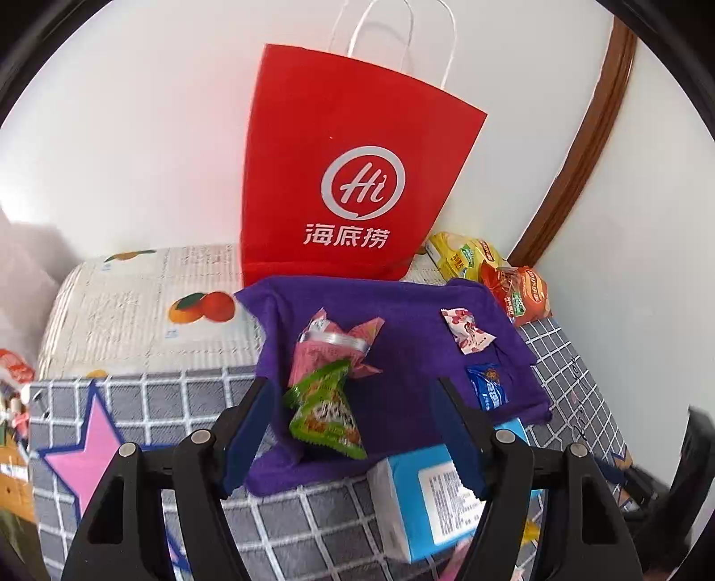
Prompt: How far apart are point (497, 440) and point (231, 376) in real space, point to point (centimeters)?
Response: 23.7 centimeters

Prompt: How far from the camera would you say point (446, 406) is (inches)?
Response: 3.7 inches

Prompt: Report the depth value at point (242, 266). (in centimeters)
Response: 28.2 centimeters

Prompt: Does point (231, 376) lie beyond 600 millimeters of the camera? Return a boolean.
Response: false

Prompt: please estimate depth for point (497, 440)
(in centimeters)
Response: 6.8 centimeters

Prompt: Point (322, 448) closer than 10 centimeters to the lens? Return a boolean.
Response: false

